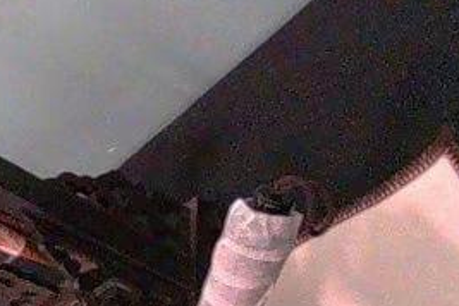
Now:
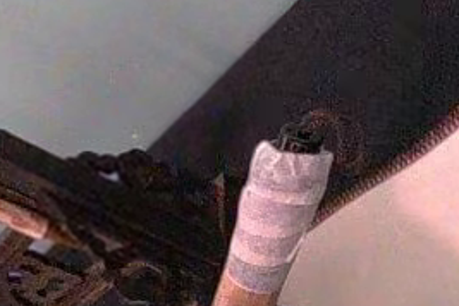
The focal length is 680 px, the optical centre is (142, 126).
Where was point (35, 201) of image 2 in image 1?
[14, 220]
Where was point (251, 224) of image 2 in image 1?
[224, 275]
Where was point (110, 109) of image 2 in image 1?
[89, 122]
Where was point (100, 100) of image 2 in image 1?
[80, 113]
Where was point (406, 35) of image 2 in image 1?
[379, 77]
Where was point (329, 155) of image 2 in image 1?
[299, 216]
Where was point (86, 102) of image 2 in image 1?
[66, 114]
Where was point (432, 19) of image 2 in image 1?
[404, 64]
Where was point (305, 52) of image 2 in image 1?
[282, 83]
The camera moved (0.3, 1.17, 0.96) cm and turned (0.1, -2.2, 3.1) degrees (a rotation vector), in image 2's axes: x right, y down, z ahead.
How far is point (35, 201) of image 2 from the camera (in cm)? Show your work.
Match in image 1: (14, 220)
Lens distortion: small
With the camera's turn undone = (14, 220) rotated by (-0.1, 2.2, -3.1) degrees = (46, 227)
Disparity in y = 227 - 201 = 26 px
Pixels from centre = 227 - 126 = 101 px
Depth = (focal length · move down - pixels from centre · move ahead) / disparity = (680 · 1.17 - 101 · 0.96) / 26 = (795.6 - 96.96) / 26 = 698.64 / 26 = 26.9 cm
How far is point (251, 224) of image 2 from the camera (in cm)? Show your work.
Match in image 1: (224, 275)
Lens distortion: small
With the camera's turn undone = (224, 275) rotated by (-0.1, 2.2, -3.1) degrees = (259, 272)
Disparity in y = 272 - 224 = 48 px
Pixels from centre = 272 - 126 = 146 px
Depth = (focal length · move down - pixels from centre · move ahead) / disparity = (680 · 1.17 - 146 · 0.96) / 48 = (795.6 - 140.16) / 48 = 655.44 / 48 = 13.7 cm
